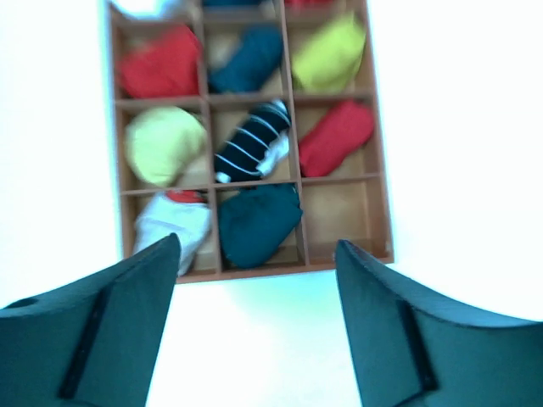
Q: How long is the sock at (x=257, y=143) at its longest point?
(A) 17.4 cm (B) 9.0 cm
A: (B)
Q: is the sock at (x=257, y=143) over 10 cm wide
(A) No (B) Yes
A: (A)
